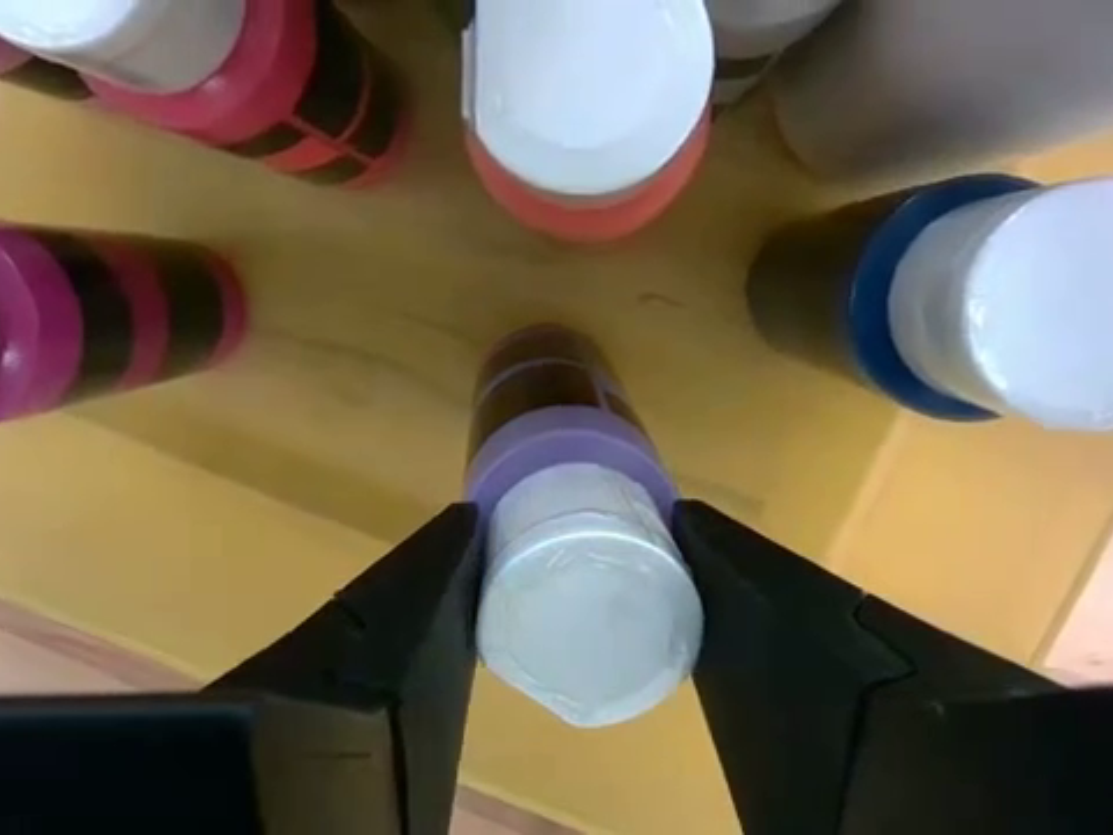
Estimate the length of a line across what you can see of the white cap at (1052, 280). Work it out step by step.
Actual size ≈ 2.5 cm
Edge pixels: (1052, 186), (1052, 427)
Size in the image = 427 - 186 = 241 px
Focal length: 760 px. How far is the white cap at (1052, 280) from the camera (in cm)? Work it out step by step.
Depth = focal length * actual size / size in the image = 760 * 2.5 / 241 = 7.9 cm
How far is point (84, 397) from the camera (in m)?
0.138
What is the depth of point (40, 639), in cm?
21.3
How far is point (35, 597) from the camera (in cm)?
21.0
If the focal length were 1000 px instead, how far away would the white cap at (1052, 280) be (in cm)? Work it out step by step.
Depth = focal length * actual size / size in the image = 1000 * 2.5 / 241 = 10.4 cm
